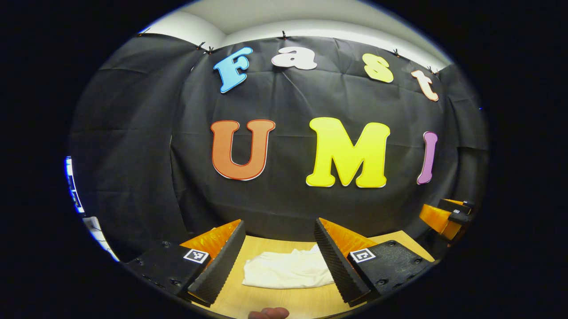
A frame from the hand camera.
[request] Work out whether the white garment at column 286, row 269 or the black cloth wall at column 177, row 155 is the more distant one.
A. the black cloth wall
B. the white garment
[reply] A
